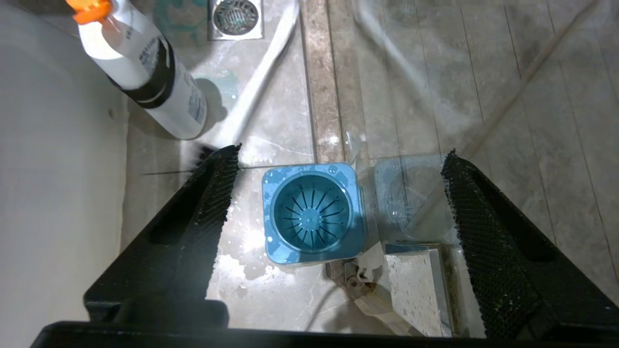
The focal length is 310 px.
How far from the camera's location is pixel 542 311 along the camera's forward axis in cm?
6.8

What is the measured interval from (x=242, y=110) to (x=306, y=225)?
270mm

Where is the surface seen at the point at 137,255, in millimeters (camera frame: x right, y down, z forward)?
(-42, 19, 74)

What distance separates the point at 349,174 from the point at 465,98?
31.5cm

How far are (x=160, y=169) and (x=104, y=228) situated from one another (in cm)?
11.6

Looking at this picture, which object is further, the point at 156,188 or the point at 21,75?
the point at 156,188

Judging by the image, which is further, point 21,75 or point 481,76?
point 481,76

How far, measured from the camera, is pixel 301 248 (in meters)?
0.324

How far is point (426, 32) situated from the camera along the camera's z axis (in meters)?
0.545

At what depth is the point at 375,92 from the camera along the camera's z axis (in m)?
0.517

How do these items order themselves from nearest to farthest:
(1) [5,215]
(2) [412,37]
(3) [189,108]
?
(1) [5,215]
(3) [189,108]
(2) [412,37]

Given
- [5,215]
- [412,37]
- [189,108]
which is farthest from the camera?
[412,37]

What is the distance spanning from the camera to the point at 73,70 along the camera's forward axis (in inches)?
15.86

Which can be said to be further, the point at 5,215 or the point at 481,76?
the point at 481,76

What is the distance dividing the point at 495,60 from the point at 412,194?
0.939ft

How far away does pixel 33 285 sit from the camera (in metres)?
0.323

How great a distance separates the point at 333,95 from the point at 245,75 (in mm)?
166

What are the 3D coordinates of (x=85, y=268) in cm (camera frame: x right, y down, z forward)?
(-29.7, 12.3, 40.4)

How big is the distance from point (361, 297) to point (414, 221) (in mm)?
141

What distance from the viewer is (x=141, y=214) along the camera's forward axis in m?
0.484

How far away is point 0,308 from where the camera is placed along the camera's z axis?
28.9 cm

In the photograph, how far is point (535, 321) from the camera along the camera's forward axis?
7.0cm

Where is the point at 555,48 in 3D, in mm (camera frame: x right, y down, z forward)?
(433, -225, 552)
